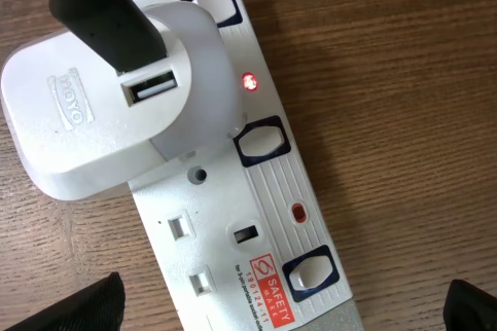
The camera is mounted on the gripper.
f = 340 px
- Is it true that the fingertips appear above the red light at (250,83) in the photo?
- No.
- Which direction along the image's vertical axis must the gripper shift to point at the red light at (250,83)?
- Up.
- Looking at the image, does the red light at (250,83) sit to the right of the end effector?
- No.
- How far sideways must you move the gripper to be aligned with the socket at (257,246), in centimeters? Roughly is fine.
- Left by 1 cm.
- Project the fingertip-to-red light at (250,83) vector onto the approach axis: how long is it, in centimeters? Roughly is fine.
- 5 cm.
